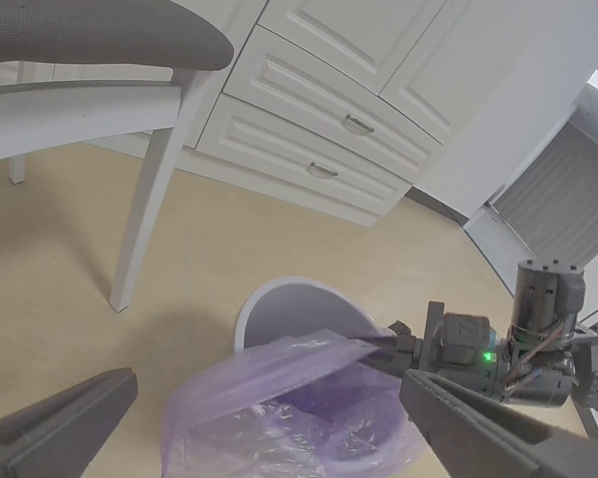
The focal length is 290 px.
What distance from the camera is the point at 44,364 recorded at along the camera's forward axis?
300 mm

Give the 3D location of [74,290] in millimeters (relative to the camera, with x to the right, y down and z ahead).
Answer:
(-370, 88, 398)

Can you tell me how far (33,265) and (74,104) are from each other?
1.341ft

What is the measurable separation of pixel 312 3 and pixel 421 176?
75.1cm

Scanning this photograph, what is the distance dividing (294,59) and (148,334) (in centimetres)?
67.5

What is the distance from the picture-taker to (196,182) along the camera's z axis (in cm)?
80.4

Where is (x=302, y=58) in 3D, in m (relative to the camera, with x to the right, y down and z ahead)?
(0.017, -0.439, 0.643)

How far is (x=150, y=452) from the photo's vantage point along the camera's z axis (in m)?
0.32

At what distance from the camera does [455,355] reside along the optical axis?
24.0 cm

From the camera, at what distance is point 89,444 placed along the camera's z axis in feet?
0.19

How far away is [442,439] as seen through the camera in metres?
0.07

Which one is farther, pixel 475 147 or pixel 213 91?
pixel 475 147

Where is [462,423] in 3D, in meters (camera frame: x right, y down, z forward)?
(0.040, 0.043, 0.058)

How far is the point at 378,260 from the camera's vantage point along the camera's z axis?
1098mm

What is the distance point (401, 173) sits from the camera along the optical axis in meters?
1.04

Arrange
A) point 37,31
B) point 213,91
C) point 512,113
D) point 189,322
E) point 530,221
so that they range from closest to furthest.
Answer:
point 37,31
point 189,322
point 213,91
point 512,113
point 530,221

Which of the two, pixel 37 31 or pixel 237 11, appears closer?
pixel 37 31

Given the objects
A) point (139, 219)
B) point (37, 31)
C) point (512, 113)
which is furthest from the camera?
point (512, 113)

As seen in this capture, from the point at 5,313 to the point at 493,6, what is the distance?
133.8 centimetres

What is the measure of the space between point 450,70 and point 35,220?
1135 mm

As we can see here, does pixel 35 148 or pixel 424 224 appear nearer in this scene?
pixel 35 148

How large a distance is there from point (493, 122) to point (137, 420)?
2301mm

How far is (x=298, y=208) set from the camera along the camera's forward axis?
3.357 feet
